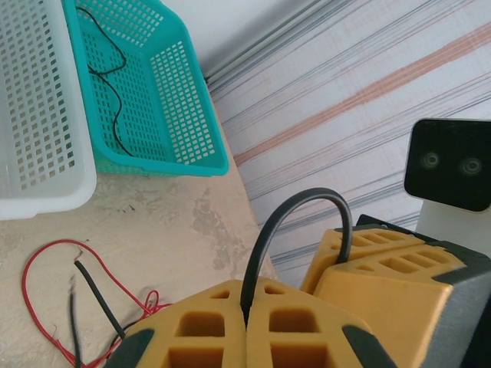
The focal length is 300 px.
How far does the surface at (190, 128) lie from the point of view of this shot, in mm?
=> 569mm
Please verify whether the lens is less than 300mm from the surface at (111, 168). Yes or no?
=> no
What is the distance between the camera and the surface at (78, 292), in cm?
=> 35.0cm
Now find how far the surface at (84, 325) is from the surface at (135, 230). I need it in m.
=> 0.144m
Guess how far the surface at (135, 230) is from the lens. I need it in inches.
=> 17.7in
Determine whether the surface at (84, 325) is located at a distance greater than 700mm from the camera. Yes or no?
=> no
